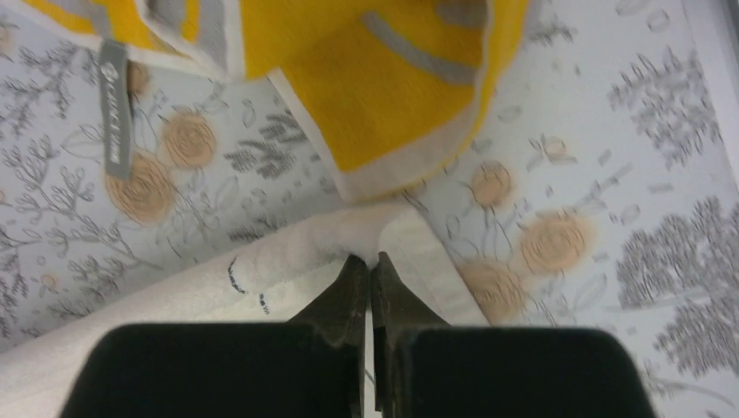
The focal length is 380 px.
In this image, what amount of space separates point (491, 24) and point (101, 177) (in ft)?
0.653

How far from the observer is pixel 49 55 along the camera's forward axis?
17.8 centimetres

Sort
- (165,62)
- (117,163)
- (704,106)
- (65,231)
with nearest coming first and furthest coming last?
(704,106)
(165,62)
(117,163)
(65,231)

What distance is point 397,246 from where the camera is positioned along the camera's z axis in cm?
17.5

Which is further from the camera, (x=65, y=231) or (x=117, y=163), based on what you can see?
(x=65, y=231)

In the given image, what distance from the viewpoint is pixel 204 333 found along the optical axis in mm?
35

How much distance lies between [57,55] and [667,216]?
28.4cm

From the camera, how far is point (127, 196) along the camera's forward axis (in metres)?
0.196

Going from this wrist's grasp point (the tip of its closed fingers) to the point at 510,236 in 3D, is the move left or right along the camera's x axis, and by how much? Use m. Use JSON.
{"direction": "right", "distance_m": 0.063}

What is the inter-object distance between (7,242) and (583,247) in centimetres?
31.2

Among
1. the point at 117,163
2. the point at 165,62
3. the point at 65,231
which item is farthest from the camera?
the point at 65,231

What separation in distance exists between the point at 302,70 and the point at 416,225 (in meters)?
0.083

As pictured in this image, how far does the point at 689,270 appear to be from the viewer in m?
0.163

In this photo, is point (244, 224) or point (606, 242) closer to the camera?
point (606, 242)

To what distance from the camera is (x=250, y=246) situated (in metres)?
0.172

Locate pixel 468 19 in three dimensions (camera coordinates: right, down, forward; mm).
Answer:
(35, -72, 138)

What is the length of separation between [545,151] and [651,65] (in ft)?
0.156

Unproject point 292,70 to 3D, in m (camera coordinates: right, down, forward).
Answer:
(-0.033, -0.058, 0.153)

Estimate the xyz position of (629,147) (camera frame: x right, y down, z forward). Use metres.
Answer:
(0.103, -0.027, 0.151)

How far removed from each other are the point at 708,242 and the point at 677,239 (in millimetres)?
12

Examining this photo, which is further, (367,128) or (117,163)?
(117,163)

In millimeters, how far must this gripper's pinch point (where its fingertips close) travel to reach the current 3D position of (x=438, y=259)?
43

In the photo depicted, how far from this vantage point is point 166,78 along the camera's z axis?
0.172 metres

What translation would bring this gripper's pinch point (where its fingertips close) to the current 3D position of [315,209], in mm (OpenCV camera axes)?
(-26, -19, 32)

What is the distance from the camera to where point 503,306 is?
0.182m

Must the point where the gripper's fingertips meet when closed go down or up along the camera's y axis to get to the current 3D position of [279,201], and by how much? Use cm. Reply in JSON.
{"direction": "up", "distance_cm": 2.3}

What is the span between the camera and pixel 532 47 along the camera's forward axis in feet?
0.476
